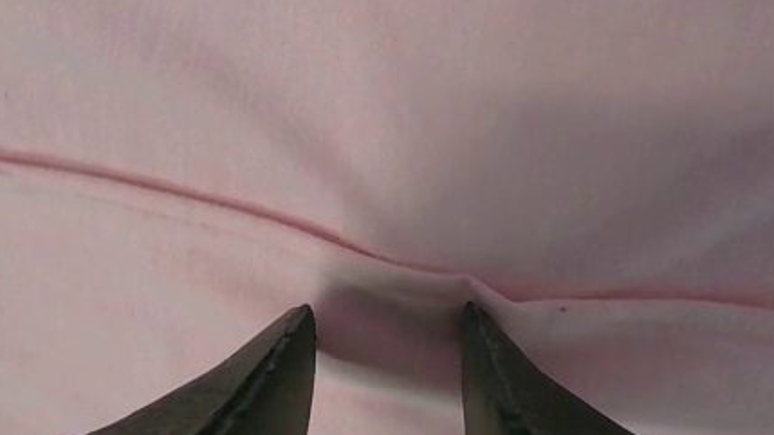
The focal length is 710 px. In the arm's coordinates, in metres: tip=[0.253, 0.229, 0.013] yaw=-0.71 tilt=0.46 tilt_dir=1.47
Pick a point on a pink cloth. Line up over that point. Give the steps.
Pink cloth: pixel (619, 76)
Where the gripper would land: (391, 317)
Offset right in the picture ≈ 0.040 m
Offset up in the picture ≈ 0.055 m
Picture right, in the arm's axes = (cos(yaw), sin(yaw)) = (cos(-0.71), sin(-0.71)) = (0.758, -0.652)
Picture up, in the arm's axes = (-sin(yaw), cos(yaw)) = (0.652, 0.758)
Move = offset right * picture right + offset up * picture up = 0.040 * (0.758, -0.652) + 0.055 * (0.652, 0.758) = (0.066, 0.016) m
New position = tip + move = (0.253, 0.229) + (0.066, 0.016) = (0.319, 0.245) m
Length of the move = sqrt(0.066^2 + 0.016^2) = 0.068 m
Lined up already (within 0.02 m)? 0.068 >= 0.02, so no
